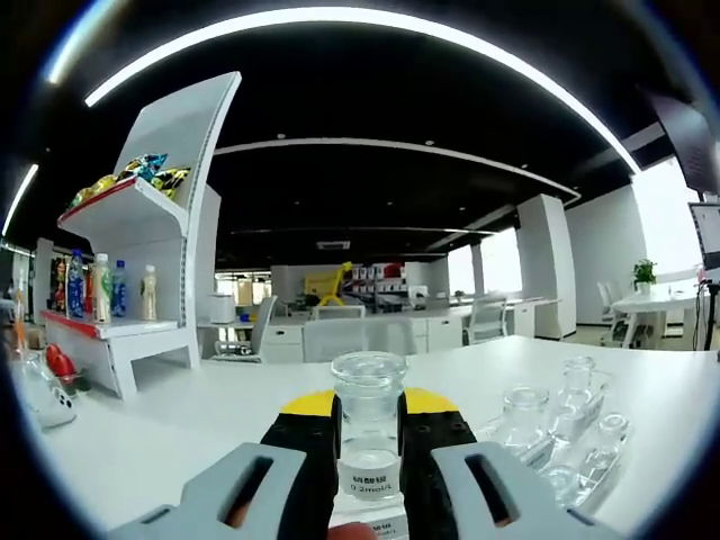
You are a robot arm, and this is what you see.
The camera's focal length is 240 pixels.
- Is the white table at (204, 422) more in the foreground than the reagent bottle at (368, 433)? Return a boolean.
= False
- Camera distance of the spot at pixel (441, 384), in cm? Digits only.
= 53.7
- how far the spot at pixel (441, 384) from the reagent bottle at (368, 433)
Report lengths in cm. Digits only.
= 52.4
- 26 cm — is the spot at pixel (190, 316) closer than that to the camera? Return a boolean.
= False
